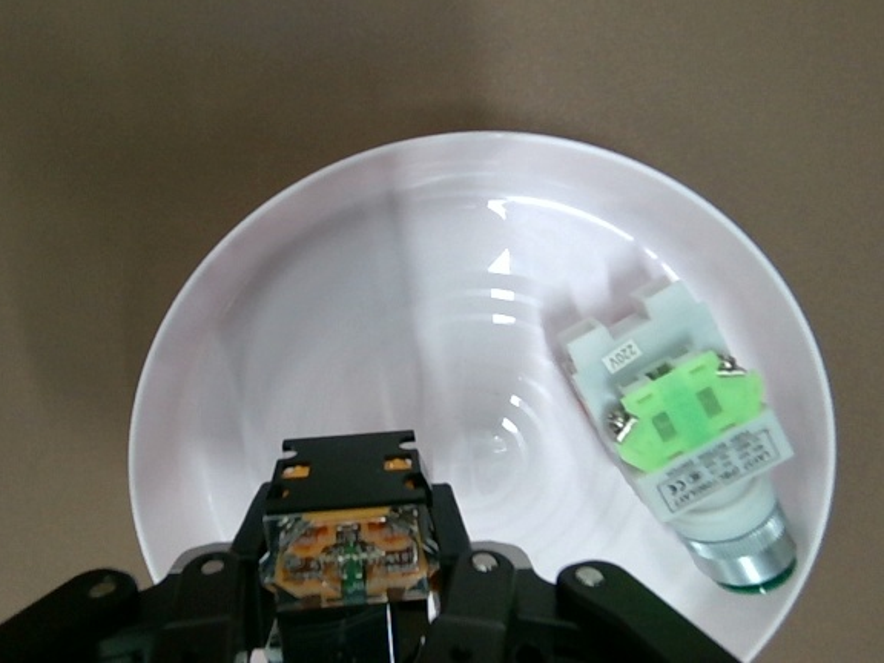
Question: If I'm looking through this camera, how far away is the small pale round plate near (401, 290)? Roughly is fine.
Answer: Close to 16 cm.

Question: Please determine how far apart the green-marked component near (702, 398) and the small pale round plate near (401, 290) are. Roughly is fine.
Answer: Around 8 cm, point to point.

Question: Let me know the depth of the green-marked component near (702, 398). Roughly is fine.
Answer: Looks like 14 cm.

